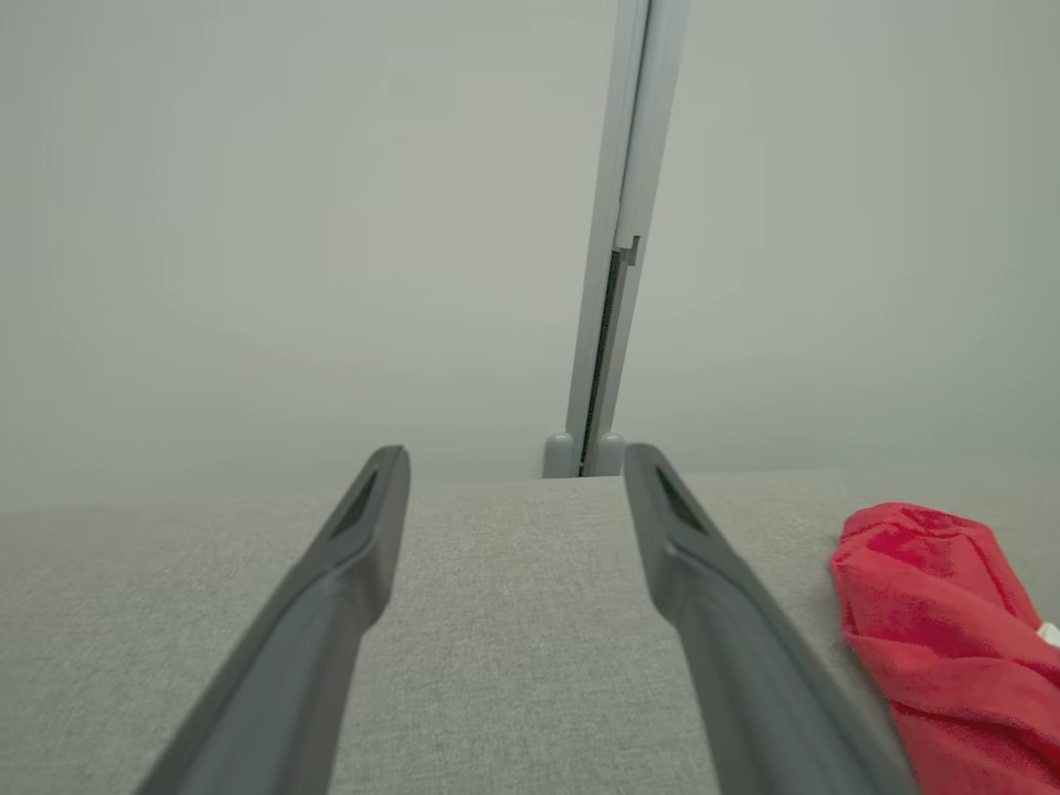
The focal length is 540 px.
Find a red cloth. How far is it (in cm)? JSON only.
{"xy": [1013, 727], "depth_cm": 17.9}
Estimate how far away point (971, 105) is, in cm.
62.9
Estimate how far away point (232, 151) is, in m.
0.533
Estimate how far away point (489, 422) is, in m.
0.731
